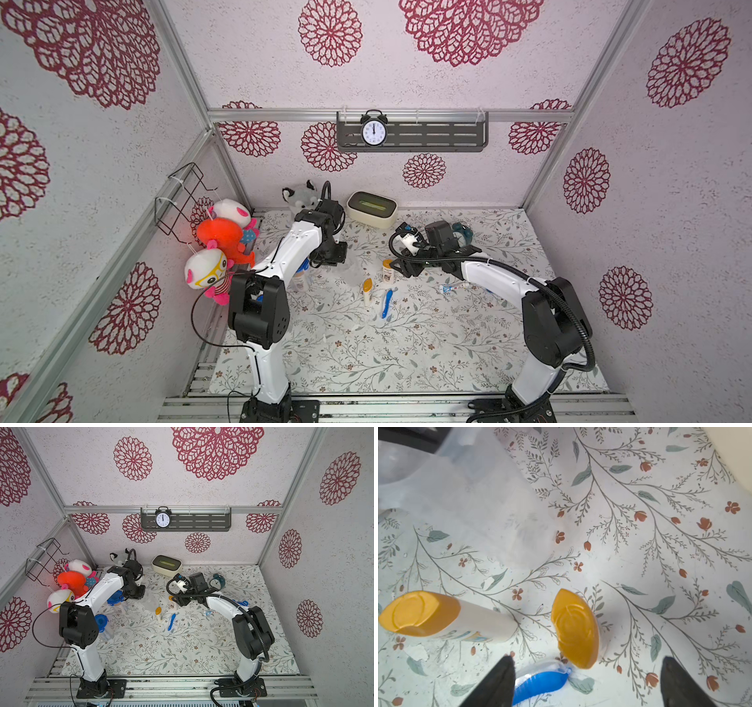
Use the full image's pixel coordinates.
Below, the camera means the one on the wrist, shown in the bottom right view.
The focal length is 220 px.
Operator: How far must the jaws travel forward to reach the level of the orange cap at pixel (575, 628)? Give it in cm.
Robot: About 2.5 cm
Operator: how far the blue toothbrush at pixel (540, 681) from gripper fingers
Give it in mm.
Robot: About 135 mm
